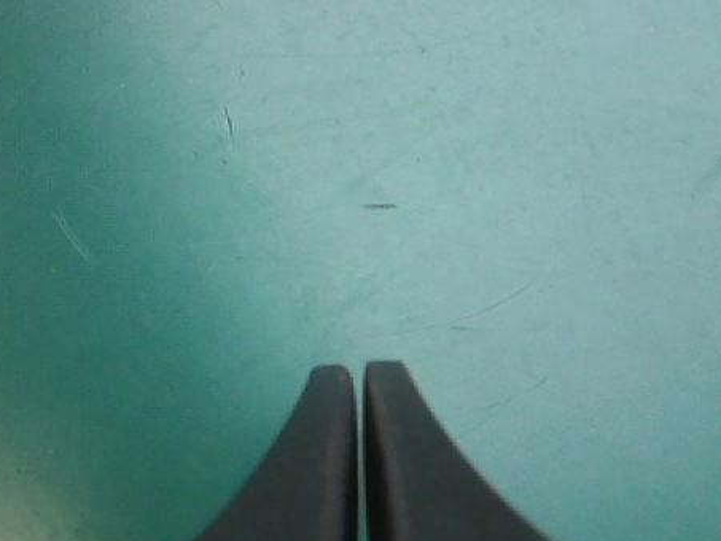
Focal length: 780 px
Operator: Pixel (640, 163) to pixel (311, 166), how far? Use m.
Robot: 0.096 meters.
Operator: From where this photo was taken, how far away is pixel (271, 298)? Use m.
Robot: 0.218 meters.
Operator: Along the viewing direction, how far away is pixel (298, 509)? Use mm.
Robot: 80 millimeters.
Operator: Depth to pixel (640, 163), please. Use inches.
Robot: 9.0 inches.
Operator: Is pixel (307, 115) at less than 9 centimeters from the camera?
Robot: No.
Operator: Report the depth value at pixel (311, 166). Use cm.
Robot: 22.6 centimeters.
